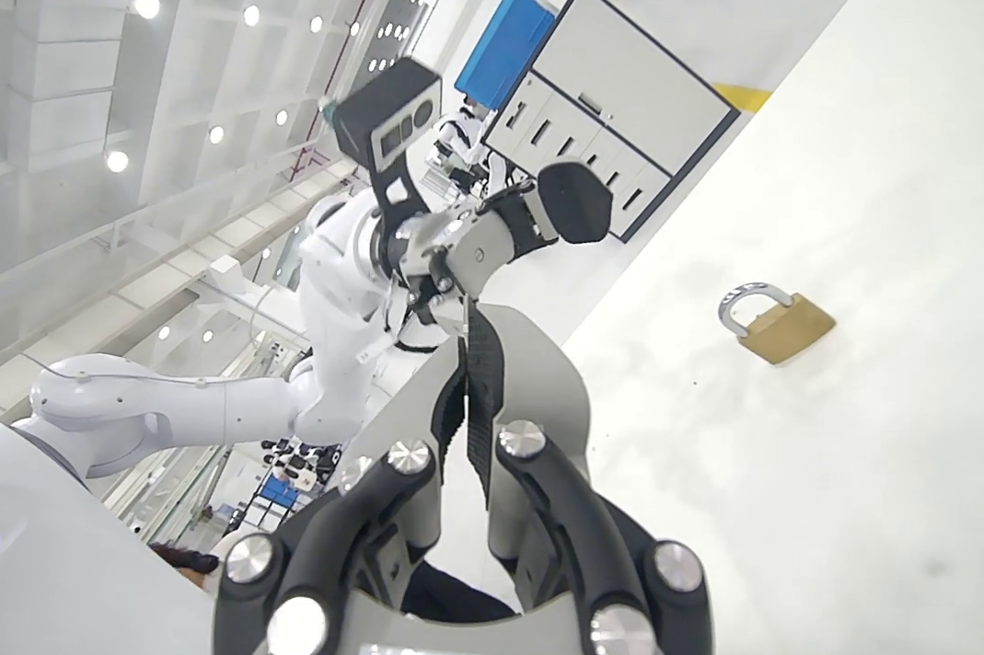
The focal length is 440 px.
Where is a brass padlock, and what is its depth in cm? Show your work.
Pixel: (792, 325)
Opposite edges: (752, 352), (790, 294)
Size in the image = √((790 − 752)² + (352 − 294)²) = 69 px
Real size ≈ 4.1 cm
Distance from the camera = focal length × real size / size in the image = 440 × 4.1 / 69 = 26.1 cm
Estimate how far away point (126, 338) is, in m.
4.04
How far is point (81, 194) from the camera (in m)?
3.33
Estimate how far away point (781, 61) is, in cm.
168.2
